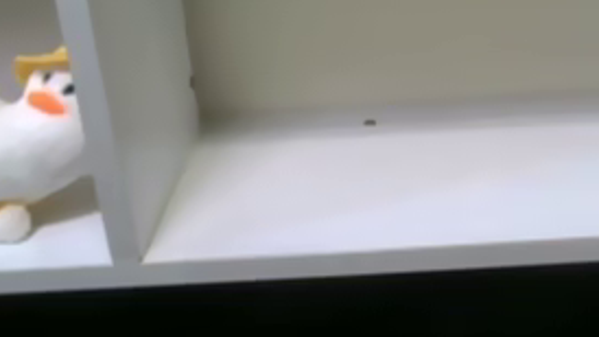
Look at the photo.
The distance of the point at 287,191 from the divider at 119,44 is about 113mm.
Measured from the camera, the closer of the point at 521,322 and the divider at 119,44 is the divider at 119,44.
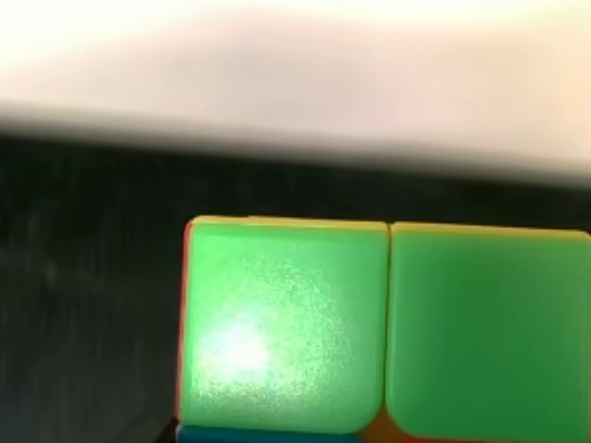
The distance of the colour cube at 386,328 from the point at 438,112 is about 131mm.
Measured from the camera, the closer of the shelf at 348,0 and the colour cube at 386,328 is the colour cube.
